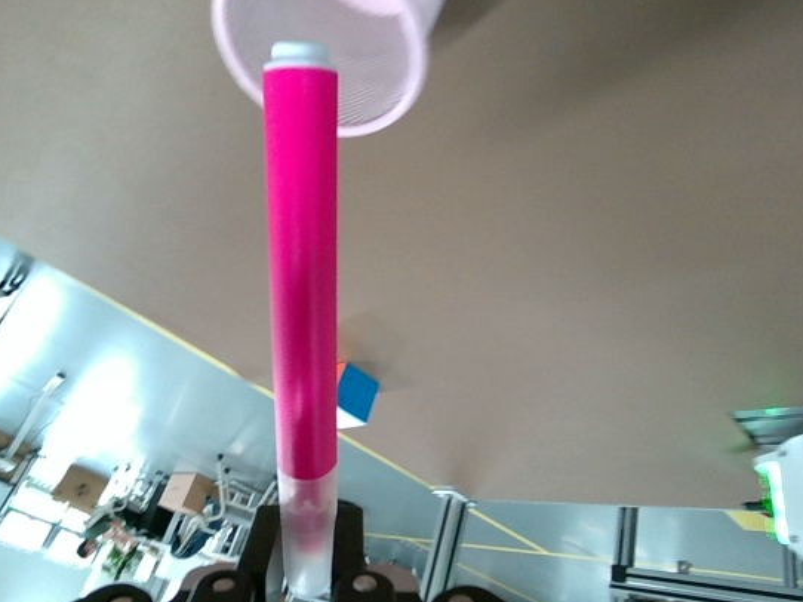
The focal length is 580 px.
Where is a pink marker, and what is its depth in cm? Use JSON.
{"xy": [301, 100], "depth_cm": 9.6}
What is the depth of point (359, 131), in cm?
25.8
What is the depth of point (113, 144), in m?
0.482
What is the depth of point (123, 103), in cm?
43.5
